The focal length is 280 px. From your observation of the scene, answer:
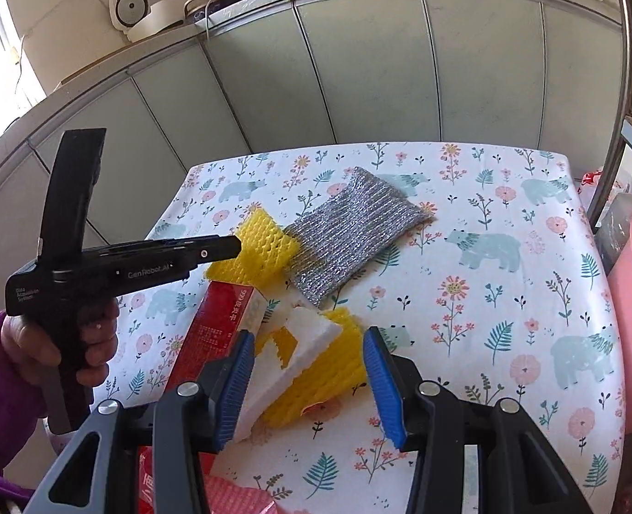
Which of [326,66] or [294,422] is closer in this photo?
[294,422]

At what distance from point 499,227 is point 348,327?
6.13 inches

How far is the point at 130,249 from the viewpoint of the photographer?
14.6 cm

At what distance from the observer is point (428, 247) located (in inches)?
8.36

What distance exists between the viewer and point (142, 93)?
0.597 metres

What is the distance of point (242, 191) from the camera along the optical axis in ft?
1.098

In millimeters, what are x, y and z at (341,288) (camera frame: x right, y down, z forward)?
(19, 23, 211)

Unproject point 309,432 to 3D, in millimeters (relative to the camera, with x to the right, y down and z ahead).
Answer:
(-3, 106, 147)

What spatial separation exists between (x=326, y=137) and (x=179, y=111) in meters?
0.546

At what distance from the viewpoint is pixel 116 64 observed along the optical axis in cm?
47.6

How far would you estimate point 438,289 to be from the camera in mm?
187

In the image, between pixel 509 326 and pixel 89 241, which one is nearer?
pixel 509 326

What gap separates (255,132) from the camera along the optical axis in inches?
41.77

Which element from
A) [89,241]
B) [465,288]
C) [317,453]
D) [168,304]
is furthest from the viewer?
[89,241]

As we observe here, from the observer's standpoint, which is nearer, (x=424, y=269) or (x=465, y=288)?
(x=465, y=288)

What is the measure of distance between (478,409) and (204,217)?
330 millimetres

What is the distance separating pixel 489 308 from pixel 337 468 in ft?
0.464

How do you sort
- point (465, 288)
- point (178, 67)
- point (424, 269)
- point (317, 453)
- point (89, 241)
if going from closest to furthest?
point (317, 453), point (465, 288), point (424, 269), point (89, 241), point (178, 67)

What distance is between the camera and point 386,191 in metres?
0.249

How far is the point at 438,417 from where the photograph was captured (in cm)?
6.2

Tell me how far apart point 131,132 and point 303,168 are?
60.0 cm

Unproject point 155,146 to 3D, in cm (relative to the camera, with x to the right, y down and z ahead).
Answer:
(-46.3, -32.4, 68.2)

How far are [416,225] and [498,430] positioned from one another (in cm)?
19.2
